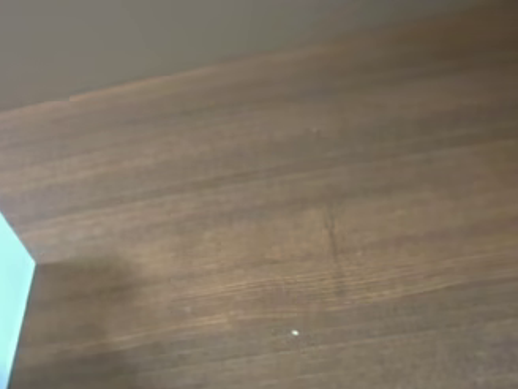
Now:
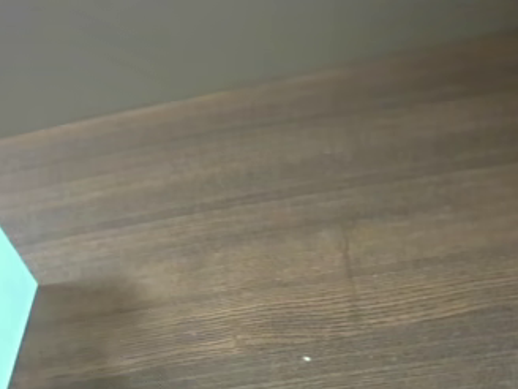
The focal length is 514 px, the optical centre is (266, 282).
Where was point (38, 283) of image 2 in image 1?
[36, 262]
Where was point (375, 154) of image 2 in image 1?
[360, 132]
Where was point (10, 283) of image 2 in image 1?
[10, 266]
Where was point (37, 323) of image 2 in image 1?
[36, 301]
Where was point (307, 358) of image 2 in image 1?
[295, 332]
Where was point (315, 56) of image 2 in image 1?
[301, 30]
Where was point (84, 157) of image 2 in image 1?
[74, 134]
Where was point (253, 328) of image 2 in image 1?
[244, 304]
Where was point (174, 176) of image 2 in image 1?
[164, 154]
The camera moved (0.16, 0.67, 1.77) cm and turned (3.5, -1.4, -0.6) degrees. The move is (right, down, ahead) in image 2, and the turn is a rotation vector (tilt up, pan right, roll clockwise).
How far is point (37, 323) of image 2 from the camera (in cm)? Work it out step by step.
Match in image 1: (36, 301)
Lens distortion: small
Without the rotation = (36, 301) rotated by (-3.5, 1.4, 0.6) degrees = (50, 330)
Parallax in x = 50 - 37 = 13 px
Pixels from centre = 50 - 266 = -216 px
Depth = (focal length * move right - pixels from centre * move ahead) / parallax = (514 * 0.16 - (-216) * 1.77) / 13 = (82.24 - (-382.32)) / 13 = 464.56 / 13 = 35.7 cm
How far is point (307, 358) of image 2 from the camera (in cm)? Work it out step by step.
Match in image 1: (295, 332)
Lens distortion: small
Without the rotation = (295, 332) rotated by (-3.5, 1.4, 0.6) degrees = (307, 364)
Parallax in y = 364 - 358 = 6 px, too small to triangulate
Depth by eye ≈ 29.4 cm
